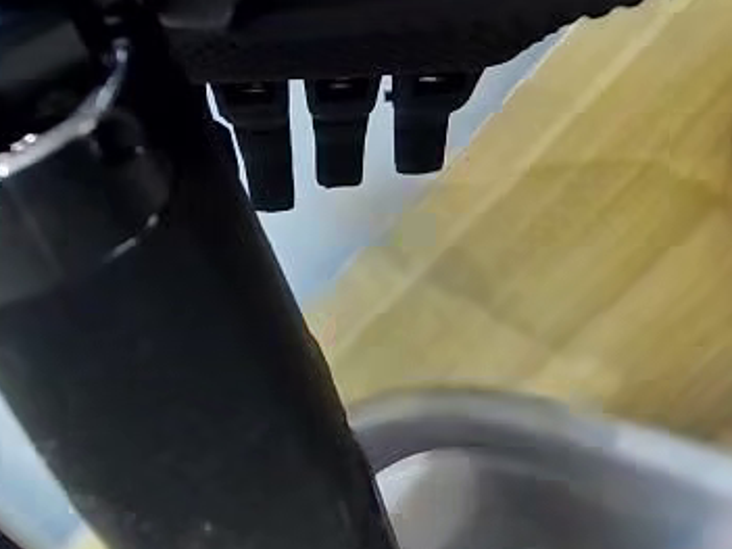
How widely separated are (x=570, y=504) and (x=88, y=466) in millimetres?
142

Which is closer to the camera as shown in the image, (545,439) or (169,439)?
(169,439)

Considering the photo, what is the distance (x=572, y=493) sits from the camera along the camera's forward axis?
0.572ft

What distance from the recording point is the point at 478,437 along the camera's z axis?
0.18 meters

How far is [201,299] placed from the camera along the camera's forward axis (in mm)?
60

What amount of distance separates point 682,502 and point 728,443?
0.03 metres

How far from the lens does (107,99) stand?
49 mm

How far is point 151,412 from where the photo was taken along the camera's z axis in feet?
0.20

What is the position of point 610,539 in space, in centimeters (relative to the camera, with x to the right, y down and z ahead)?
(6.0, 6.6, 17.6)

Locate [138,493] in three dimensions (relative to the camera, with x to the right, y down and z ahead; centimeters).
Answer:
(-2.5, 2.4, 6.8)

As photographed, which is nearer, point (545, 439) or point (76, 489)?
point (76, 489)

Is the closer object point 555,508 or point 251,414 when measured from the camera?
point 251,414

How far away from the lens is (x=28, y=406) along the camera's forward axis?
0.06m

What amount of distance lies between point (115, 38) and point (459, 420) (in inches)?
5.77

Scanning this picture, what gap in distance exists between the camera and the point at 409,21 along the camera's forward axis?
0.06m

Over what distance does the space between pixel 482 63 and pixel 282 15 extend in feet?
0.09

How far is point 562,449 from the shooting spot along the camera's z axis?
6.73 inches

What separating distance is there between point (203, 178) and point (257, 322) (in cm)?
1.6

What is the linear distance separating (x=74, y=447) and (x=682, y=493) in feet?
0.52

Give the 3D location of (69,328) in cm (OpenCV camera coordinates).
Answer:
(-2.7, 0.5, 5.5)

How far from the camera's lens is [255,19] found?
6.0 cm
